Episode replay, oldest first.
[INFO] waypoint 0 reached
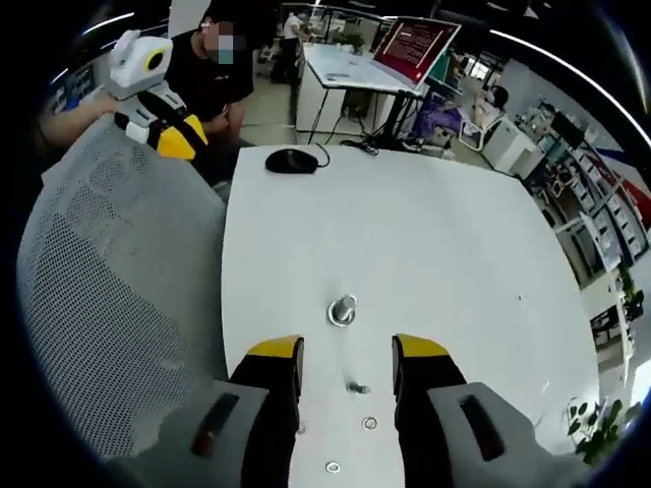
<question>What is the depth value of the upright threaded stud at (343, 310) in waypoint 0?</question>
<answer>Roughly 9.8 inches.</answer>
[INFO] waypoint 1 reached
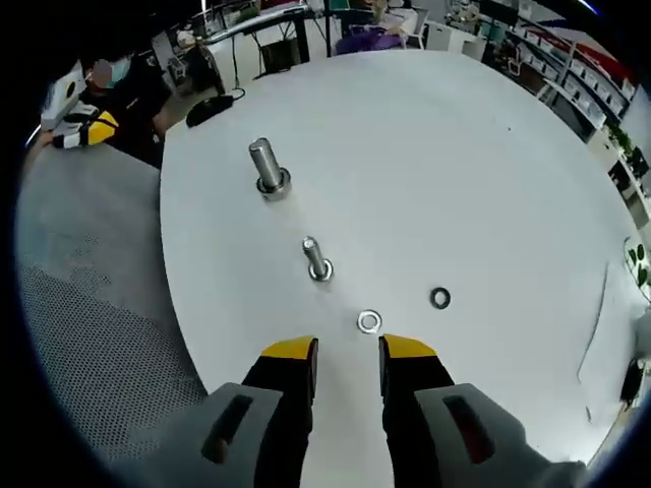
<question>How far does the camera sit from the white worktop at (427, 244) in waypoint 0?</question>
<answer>Roughly 15.8 inches.</answer>
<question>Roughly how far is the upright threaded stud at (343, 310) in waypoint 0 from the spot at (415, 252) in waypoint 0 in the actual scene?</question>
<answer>Roughly 7.9 inches.</answer>
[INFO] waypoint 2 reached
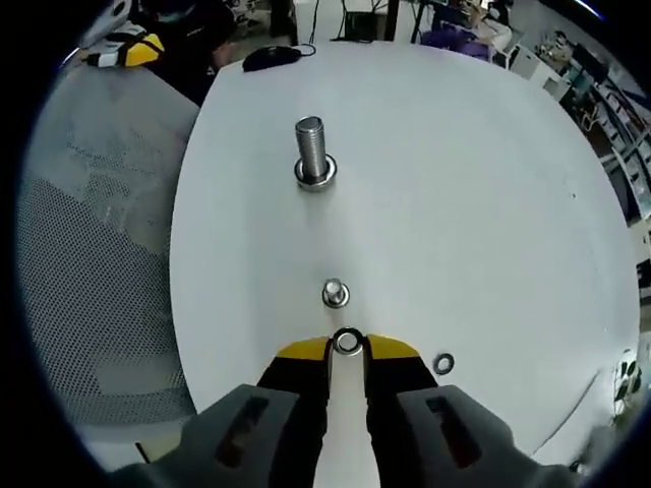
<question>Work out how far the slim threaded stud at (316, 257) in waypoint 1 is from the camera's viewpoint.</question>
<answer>Roughly 5.6 inches.</answer>
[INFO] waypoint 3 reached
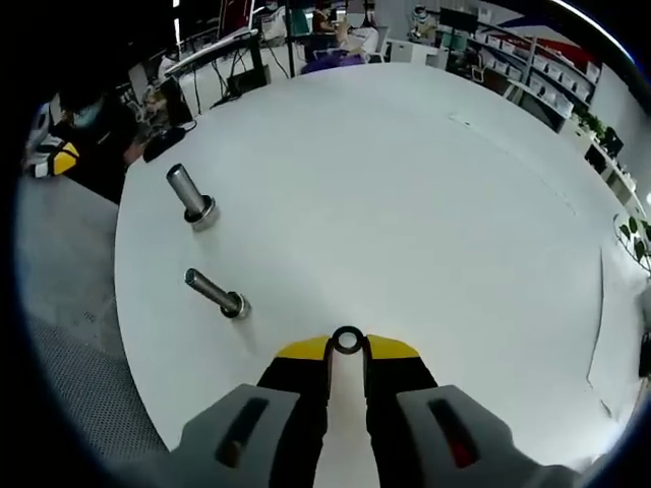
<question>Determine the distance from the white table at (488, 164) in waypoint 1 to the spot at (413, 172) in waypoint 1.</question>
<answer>Roughly 5.2 inches.</answer>
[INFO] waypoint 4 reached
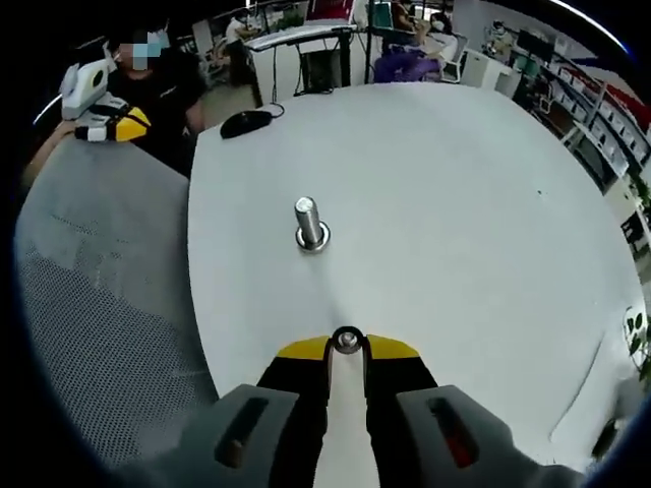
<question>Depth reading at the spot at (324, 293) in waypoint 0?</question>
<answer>Roughly 12.1 inches.</answer>
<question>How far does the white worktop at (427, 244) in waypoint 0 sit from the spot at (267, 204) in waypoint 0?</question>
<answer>Roughly 12.5 inches.</answer>
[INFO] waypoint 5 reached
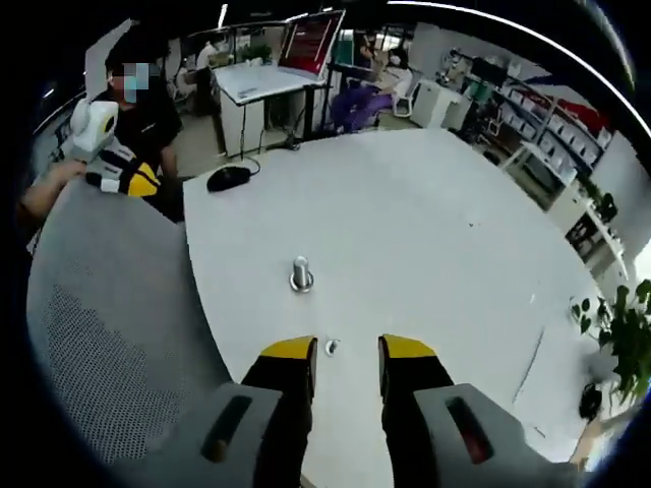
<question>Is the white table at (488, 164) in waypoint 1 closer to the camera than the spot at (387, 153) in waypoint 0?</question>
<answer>Yes.</answer>
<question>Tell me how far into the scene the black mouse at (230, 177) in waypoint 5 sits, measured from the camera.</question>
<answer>Roughly 17.5 inches.</answer>
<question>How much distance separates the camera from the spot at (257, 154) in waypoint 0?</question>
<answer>Roughly 18.1 inches.</answer>
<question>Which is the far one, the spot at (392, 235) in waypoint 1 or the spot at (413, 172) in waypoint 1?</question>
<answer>The spot at (413, 172) in waypoint 1.</answer>
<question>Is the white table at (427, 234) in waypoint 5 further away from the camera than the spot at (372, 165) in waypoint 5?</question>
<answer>No.</answer>
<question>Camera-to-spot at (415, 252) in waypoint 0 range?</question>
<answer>Roughly 15.1 inches.</answer>
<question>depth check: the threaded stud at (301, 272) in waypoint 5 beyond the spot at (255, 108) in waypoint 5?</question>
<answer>No.</answer>
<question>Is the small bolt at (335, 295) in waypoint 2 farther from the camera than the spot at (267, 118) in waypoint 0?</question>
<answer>No.</answer>
